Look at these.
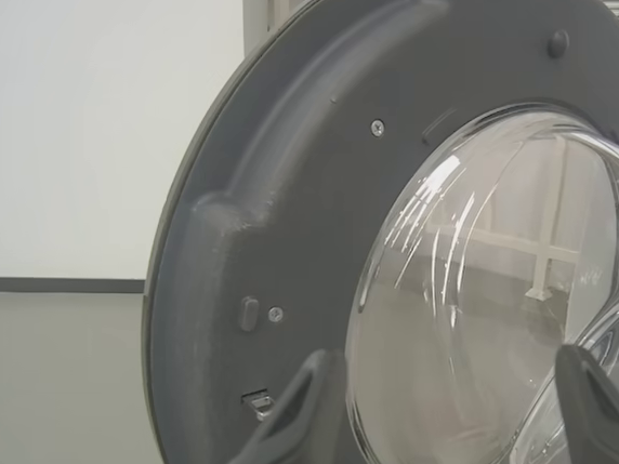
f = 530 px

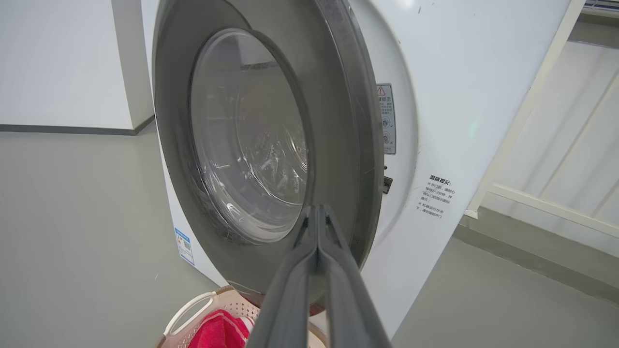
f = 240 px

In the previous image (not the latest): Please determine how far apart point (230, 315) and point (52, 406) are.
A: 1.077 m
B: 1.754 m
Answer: A
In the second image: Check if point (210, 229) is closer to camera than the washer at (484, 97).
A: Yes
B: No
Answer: B
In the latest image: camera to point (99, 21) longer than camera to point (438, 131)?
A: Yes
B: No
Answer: A
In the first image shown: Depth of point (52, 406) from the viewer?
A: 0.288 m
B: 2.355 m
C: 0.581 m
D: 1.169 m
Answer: D
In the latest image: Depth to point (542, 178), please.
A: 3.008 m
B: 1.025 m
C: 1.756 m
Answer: B
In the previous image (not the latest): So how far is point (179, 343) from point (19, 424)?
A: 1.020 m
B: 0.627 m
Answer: A
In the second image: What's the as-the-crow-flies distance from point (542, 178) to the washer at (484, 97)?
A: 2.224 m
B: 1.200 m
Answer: B
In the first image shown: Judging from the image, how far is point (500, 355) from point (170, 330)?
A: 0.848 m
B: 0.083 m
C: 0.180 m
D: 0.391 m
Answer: C
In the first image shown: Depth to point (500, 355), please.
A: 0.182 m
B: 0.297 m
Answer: B
